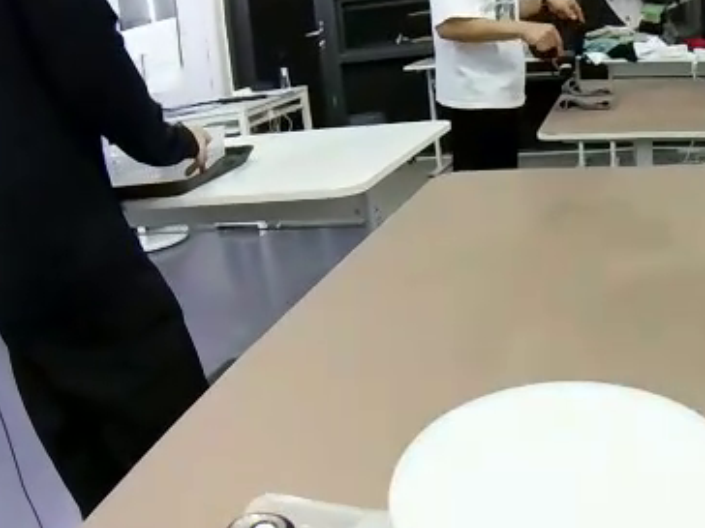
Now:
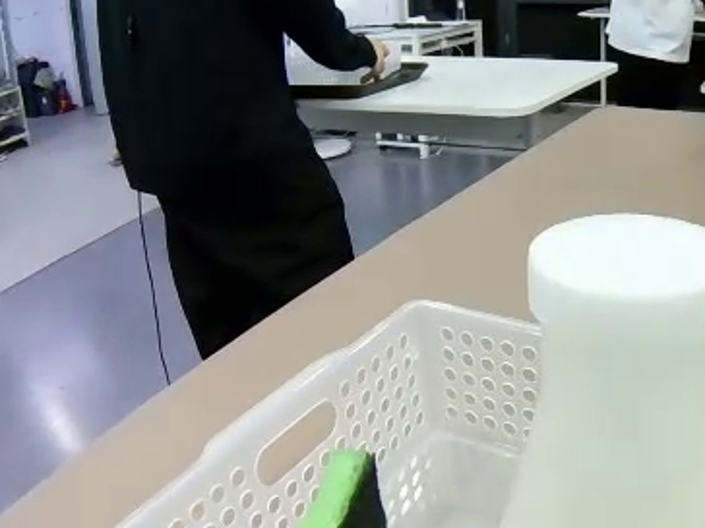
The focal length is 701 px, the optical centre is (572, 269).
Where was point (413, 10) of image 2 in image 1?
[238, 83]
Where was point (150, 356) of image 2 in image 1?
[13, 485]
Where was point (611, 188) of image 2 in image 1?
[463, 275]
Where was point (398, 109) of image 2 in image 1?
[227, 201]
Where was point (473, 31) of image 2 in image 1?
[299, 98]
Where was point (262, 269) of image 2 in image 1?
[109, 394]
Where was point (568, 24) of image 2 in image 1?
[395, 79]
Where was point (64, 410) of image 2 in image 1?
out of view
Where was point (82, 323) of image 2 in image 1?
out of view
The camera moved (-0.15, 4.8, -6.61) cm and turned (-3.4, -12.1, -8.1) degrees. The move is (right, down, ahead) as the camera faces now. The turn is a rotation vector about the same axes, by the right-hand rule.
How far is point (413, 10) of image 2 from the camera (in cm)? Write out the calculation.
In image 1: (238, 83)
Lens distortion: too large to triangulate
Estimated depth ~ 531.8 cm
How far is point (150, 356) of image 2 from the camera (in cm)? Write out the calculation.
In image 1: (13, 485)
Lens distortion: too large to triangulate
Estimated depth ~ 212.7 cm
